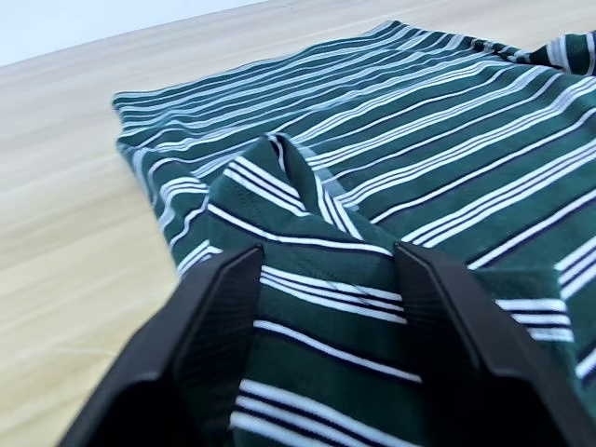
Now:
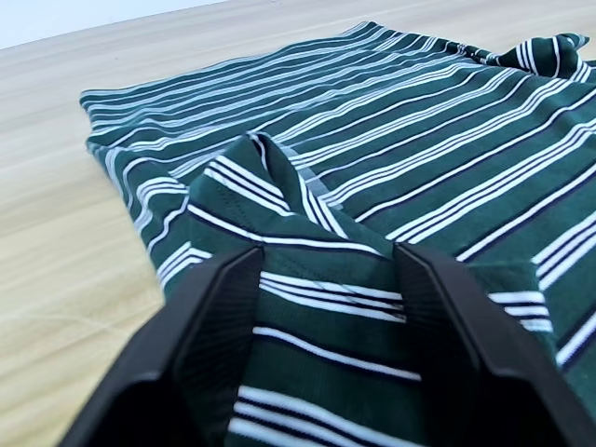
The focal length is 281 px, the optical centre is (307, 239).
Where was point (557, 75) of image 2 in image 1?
[591, 73]
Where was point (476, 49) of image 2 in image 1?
[504, 47]
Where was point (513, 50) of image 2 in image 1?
[544, 47]
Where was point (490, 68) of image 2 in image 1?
[518, 66]
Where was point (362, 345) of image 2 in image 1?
moved
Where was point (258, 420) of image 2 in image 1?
moved
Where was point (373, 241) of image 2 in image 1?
moved
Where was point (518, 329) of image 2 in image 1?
on the gripper
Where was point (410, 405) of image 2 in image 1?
on the gripper
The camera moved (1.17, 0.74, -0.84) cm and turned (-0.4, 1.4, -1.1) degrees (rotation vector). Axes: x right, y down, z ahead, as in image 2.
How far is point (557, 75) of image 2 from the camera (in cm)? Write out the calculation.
Same point in image 1: (591, 73)
Lens distortion: too large to triangulate
Depth ≈ 20.4 cm
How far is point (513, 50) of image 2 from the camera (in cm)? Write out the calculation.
Same point in image 1: (544, 47)
Lens distortion: small
Corrected for the turn = (544, 47) rotated by (0.4, -1.4, 1.1) degrees = (537, 52)
Disparity in x = 537 - 513 = 24 px
Pixels from centre = 537 - 307 = 230 px
Depth = (focal length × move right - pixels from centre × move ahead) / disparity = (281 × 1.17 - 230 × (-0.84)) / 24 = (328.77 - (-193.2)) / 24 = 521.97 / 24 = 21.7 cm
